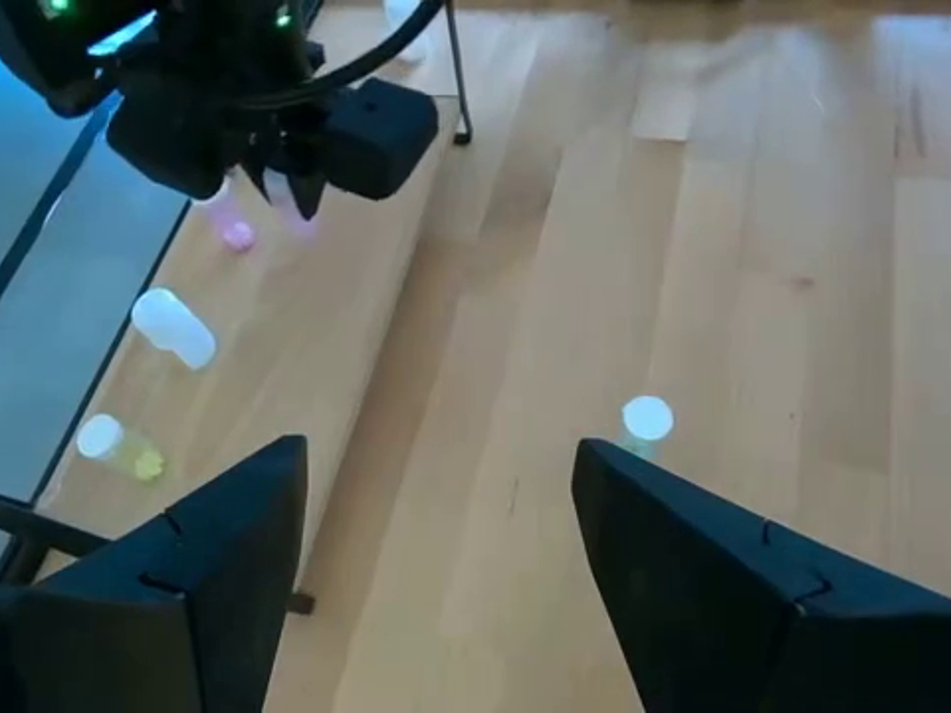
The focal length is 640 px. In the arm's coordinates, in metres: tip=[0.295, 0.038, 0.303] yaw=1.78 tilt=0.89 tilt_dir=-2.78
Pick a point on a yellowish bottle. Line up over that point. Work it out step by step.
Yellowish bottle: pixel (117, 446)
Spot straight below the gripper: (500, 658)
Gap right in the picture ≈ -0.212 m
Gap up in the picture ≈ 0.108 m
Picture right, in the arm's axes = (cos(yaw), sin(yaw)) = (cos(1.78), sin(1.78)) = (-0.208, 0.978)
Picture up, in the arm's axes = (-sin(yaw), cos(yaw)) = (-0.978, -0.208)
Move = gap right · picture right + gap up · picture up = -0.212 · (-0.208, 0.978) + 0.108 · (-0.978, -0.208) = (-0.062, -0.230) m
Target = tip + move = (0.295, 0.038) + (-0.062, -0.230) = (0.233, -0.192) m
Length of the move = √((-0.062)² + (-0.230)²) = 0.238 m
Lined up before the move (within 0.02 m)? 0.238 ≥ 0.02, so no
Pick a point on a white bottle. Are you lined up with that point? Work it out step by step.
White bottle: pixel (175, 327)
Spot straight below the gripper: (500, 658)
Gap right in the picture ≈ -0.190 m
Gap up in the picture ≈ 0.191 m
Picture right, in the arm's axes = (cos(yaw), sin(yaw)) = (cos(1.78), sin(1.78)) = (-0.208, 0.978)
Picture up, in the arm's axes = (-sin(yaw), cos(yaw)) = (-0.978, -0.208)
Move = gap right · picture right + gap up · picture up = -0.190 · (-0.208, 0.978) + 0.191 · (-0.978, -0.208) = (-0.147, -0.226) m
Target = tip + move = (0.295, 0.038) + (-0.147, -0.226) = (0.148, -0.188) m
Length of the move = √((-0.147)² + (-0.226)²) = 0.270 m
Lined up (within 0.02 m)? 0.270 ≥ 0.02, so no
